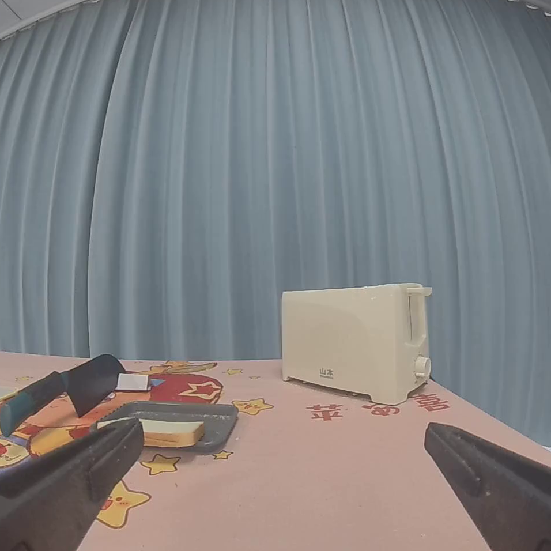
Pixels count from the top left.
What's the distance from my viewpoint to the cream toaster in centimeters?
40.5 centimeters.

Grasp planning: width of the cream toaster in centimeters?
14.3 centimeters.

